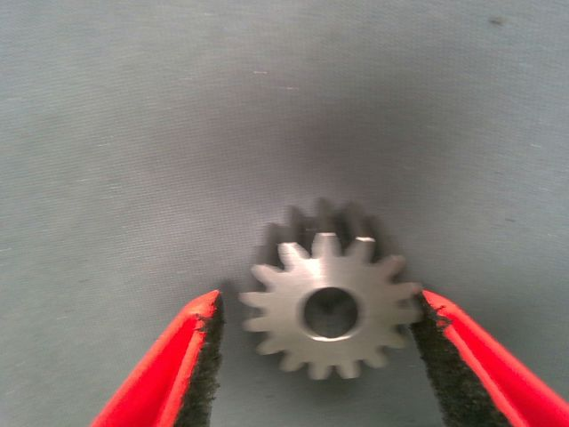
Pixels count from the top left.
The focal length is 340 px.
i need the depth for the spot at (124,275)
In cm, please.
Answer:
10.7
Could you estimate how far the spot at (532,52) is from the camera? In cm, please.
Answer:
8.1
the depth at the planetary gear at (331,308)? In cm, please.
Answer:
9.3
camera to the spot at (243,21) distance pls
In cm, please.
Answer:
8.1
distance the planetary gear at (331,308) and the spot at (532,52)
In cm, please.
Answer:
8.0
